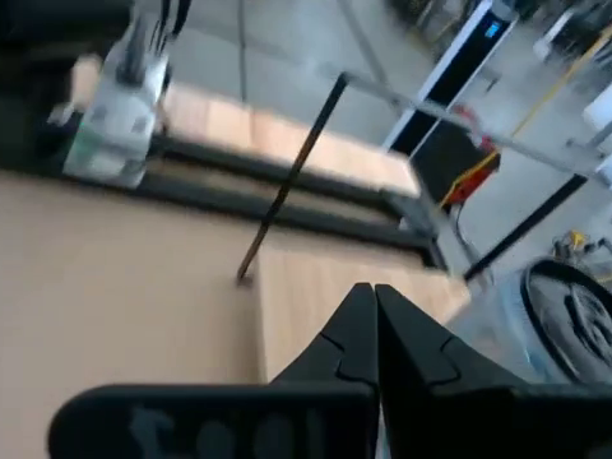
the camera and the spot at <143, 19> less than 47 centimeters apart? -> Yes
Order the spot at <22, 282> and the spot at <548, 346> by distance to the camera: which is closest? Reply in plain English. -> That would be the spot at <548, 346>.
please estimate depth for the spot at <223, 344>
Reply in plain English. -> It's roughly 28 centimeters from the lens.
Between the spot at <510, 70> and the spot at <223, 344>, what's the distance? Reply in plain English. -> The distance is about 499 centimeters.
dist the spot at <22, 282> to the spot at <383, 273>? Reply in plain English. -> That's roughly 24 centimeters.
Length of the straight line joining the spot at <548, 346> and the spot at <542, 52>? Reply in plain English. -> My estimate is 525 centimeters.
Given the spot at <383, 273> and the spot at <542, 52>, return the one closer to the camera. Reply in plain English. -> It looks like the spot at <383, 273> is nearer.
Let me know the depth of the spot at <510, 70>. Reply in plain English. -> The camera is 434 centimeters from the spot at <510, 70>.
